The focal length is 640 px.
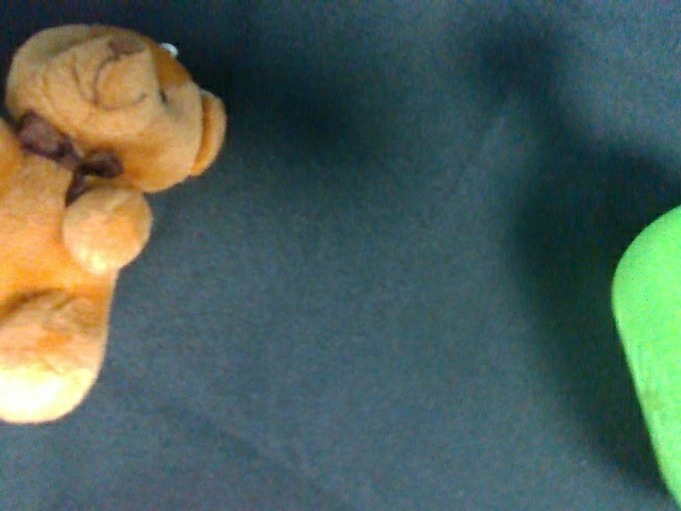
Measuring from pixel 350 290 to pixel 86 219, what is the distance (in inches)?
3.59

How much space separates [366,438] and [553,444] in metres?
0.06

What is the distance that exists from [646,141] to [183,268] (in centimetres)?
16.5

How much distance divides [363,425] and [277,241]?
7.1 cm

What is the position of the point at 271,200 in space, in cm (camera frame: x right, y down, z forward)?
(-2.5, -2.0, 22.6)

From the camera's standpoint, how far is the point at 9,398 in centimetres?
16.2

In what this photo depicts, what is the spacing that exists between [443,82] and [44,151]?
0.424ft

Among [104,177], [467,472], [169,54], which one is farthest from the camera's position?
[467,472]

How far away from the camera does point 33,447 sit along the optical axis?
0.23 metres

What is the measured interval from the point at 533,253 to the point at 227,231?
10.7cm

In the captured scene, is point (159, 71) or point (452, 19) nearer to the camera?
point (159, 71)

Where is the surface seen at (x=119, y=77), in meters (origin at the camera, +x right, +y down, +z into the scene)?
(-0.059, -0.048, 0.173)

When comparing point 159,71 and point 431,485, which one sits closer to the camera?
point 159,71

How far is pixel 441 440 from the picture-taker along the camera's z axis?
225 mm

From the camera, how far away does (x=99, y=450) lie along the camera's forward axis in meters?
0.23

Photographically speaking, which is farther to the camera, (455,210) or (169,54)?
(455,210)

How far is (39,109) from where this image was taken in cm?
17.8

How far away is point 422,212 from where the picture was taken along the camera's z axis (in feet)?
0.74

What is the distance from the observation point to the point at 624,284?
0.20 metres

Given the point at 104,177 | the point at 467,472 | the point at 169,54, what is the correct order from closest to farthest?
the point at 104,177 < the point at 169,54 < the point at 467,472

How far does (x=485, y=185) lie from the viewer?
22.4 centimetres

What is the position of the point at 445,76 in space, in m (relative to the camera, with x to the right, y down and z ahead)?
(0.036, -0.063, 0.225)

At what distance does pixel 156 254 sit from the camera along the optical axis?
8.92 inches
